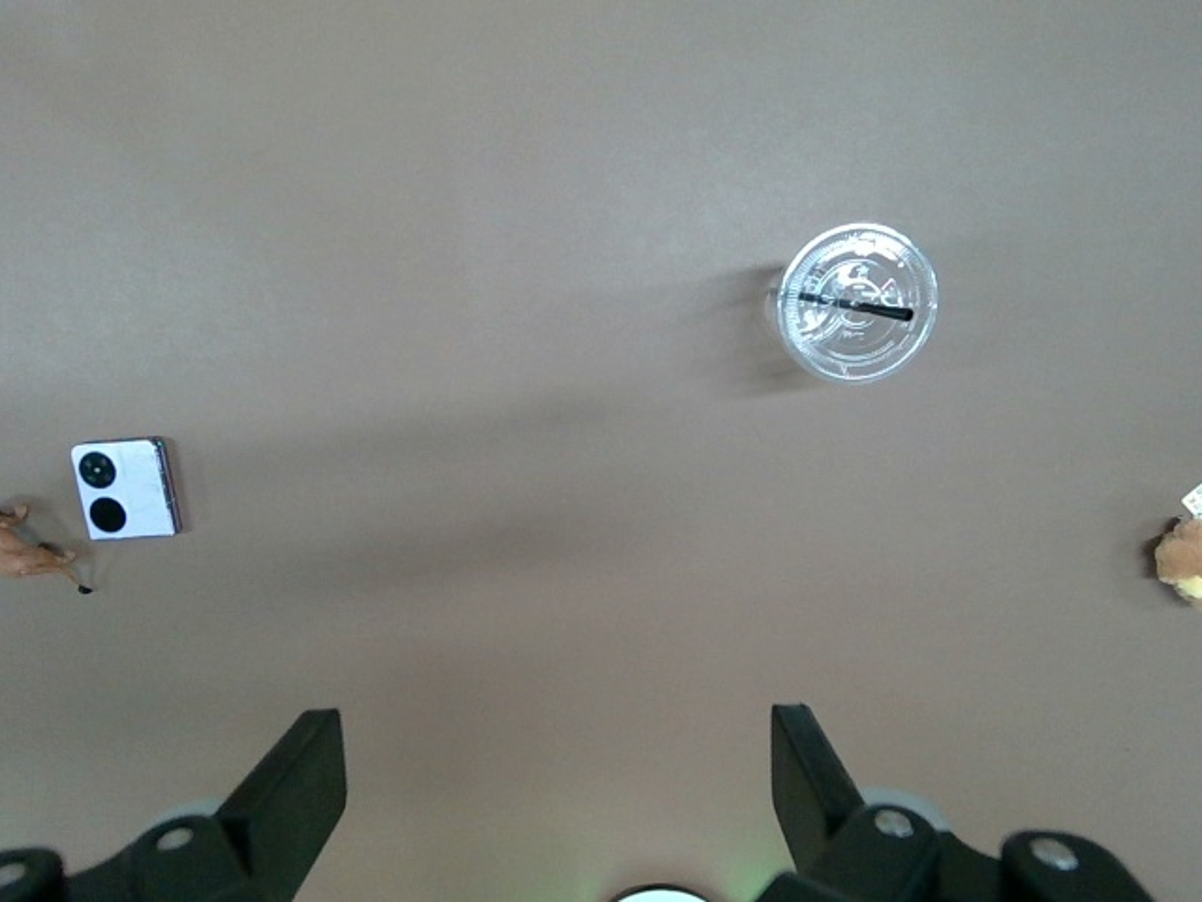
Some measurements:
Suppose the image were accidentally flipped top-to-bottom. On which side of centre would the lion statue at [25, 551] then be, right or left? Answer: left
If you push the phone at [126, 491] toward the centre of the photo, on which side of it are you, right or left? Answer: left
